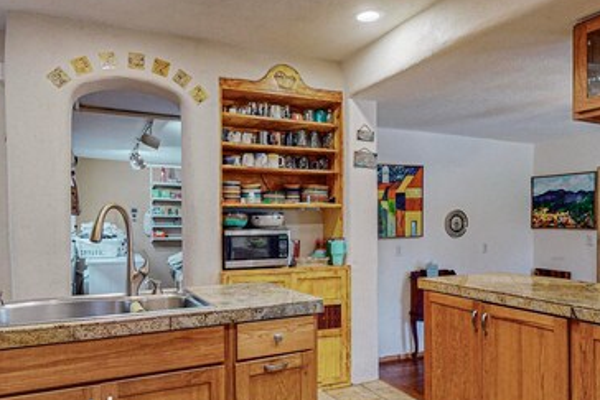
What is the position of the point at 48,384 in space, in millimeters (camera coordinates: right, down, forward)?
(-850, 623, 1450)

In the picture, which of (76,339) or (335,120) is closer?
(76,339)

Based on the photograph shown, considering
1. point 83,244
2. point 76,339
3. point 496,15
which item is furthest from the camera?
point 83,244

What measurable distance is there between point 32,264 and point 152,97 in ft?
5.83

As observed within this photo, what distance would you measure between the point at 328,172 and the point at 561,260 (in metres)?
3.53

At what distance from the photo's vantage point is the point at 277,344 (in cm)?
187

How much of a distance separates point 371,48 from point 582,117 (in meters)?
1.50

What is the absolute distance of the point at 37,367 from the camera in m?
1.44

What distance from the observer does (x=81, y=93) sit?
300cm

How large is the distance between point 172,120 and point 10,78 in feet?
5.83

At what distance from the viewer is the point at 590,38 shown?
238cm

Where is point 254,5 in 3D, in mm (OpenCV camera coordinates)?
(-281, -1149, 2754)

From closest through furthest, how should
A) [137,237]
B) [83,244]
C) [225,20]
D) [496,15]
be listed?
[496,15] → [225,20] → [83,244] → [137,237]

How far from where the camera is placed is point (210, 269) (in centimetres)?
319

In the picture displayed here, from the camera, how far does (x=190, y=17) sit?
9.46 ft

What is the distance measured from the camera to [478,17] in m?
2.51

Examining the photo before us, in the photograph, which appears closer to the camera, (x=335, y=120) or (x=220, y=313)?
(x=220, y=313)

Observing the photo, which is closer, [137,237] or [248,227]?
[248,227]

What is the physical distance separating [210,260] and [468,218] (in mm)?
3411

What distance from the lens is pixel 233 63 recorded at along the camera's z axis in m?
3.38

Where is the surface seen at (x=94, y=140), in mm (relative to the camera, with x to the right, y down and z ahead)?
(-2642, -749, 5704)

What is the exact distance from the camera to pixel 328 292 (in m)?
3.54

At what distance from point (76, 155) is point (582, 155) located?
680 cm
